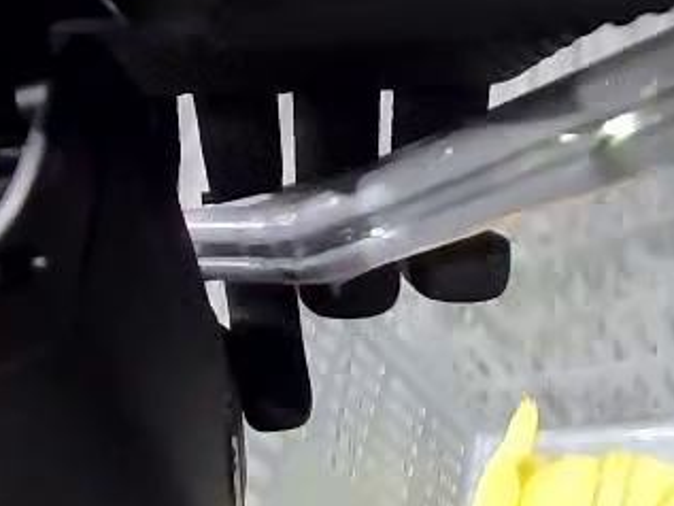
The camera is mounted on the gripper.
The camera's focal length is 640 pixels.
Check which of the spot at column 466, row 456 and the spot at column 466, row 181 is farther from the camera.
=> I'd go with the spot at column 466, row 456.
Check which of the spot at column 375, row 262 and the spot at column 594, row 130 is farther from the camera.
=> I'd go with the spot at column 375, row 262.
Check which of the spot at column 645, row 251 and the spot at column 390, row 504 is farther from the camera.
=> I'd go with the spot at column 390, row 504.
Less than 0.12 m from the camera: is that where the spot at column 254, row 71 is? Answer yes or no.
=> Yes.
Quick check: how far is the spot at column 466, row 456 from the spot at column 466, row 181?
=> It's about 0.350 m.
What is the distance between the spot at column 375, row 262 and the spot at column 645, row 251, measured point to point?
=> Approximately 0.226 m.
